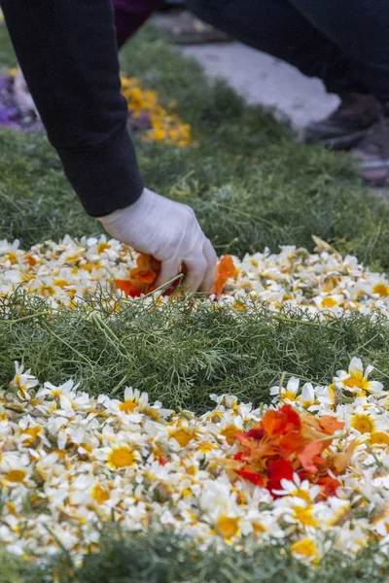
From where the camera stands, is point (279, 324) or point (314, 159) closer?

point (279, 324)

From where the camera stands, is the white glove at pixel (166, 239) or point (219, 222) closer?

white glove at pixel (166, 239)

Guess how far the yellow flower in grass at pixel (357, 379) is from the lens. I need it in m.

1.29

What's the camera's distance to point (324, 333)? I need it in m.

1.36

